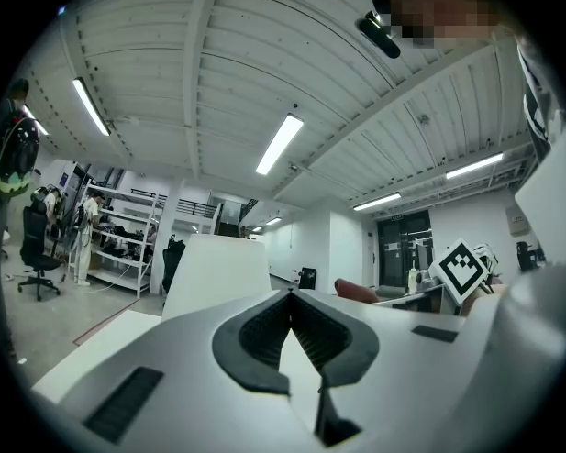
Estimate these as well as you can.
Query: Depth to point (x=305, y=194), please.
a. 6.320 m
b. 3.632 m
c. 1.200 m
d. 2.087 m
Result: b.
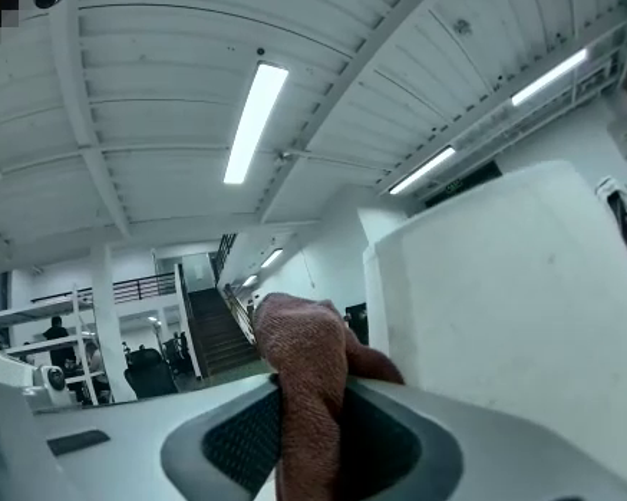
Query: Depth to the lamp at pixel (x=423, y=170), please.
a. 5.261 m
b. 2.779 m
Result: b.
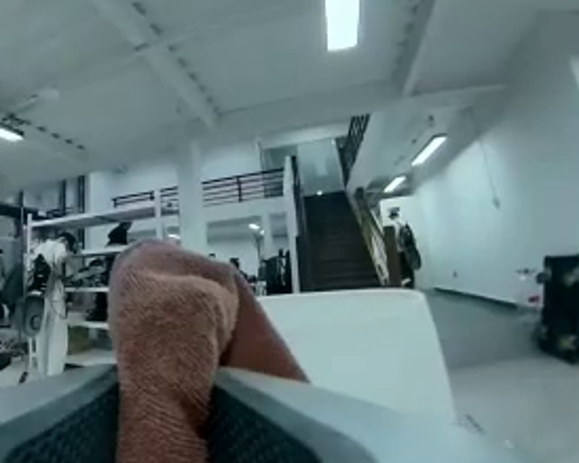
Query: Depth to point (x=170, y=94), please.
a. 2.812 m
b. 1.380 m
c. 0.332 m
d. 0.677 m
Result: a.
